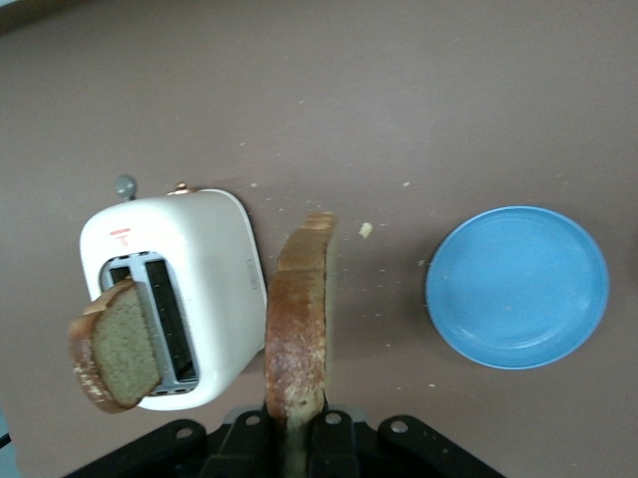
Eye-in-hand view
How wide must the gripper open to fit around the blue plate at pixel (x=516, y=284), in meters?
0.200 meters
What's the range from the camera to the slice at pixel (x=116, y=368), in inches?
It's 13.4 inches away.
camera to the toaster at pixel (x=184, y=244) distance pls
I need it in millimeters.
The camera is 369 millimeters from the toaster at pixel (x=184, y=244).
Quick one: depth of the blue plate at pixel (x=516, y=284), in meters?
Around 0.464 meters.
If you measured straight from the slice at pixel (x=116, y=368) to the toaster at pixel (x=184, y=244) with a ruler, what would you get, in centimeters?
approx 12.5 centimeters
